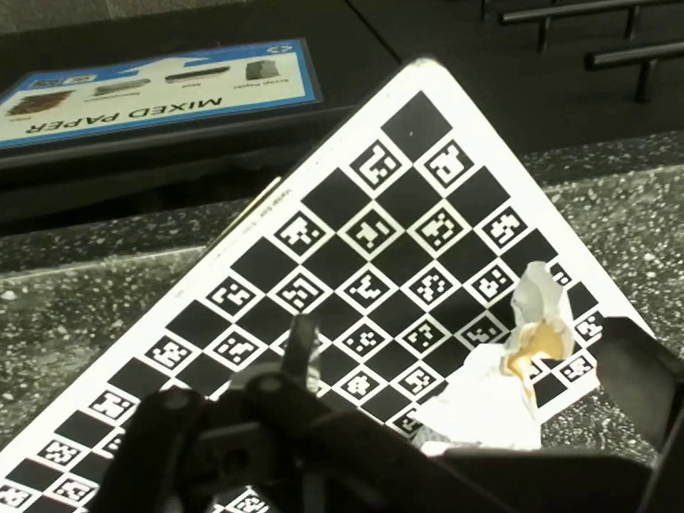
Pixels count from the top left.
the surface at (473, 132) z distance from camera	7.4 inches
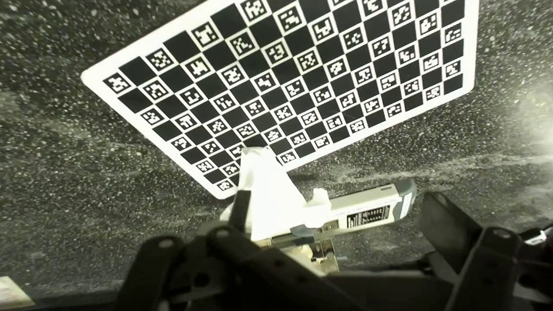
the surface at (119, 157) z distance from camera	12.4 inches
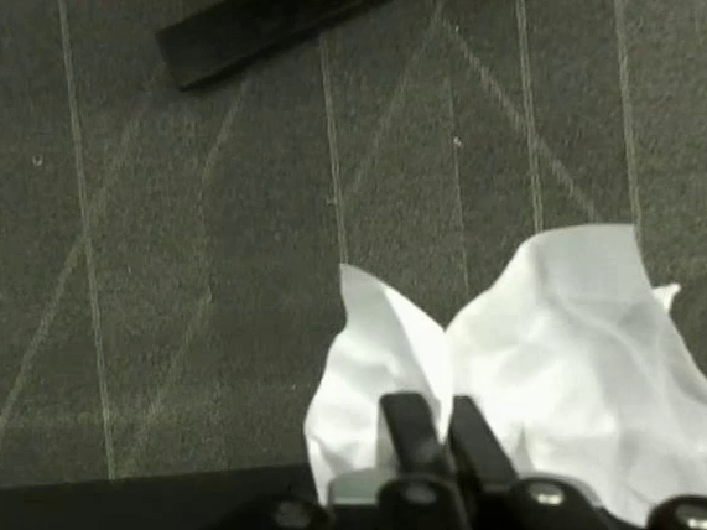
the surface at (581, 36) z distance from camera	43.1 inches
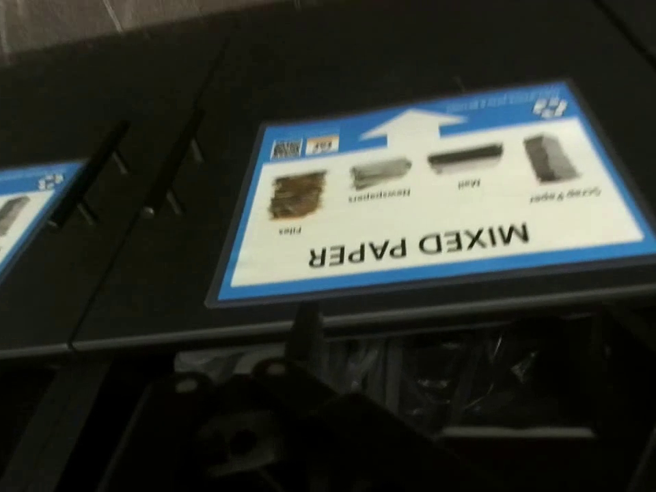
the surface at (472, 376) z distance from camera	25.7 inches
